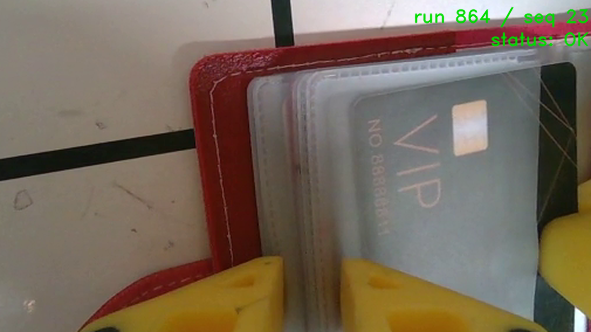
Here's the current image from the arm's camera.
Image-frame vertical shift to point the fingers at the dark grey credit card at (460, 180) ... up
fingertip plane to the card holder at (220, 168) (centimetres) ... 0.5
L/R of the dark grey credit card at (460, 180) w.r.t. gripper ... right
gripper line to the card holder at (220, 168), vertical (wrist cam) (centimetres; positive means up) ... 2.3
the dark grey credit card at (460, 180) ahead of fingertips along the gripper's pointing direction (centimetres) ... 1.5
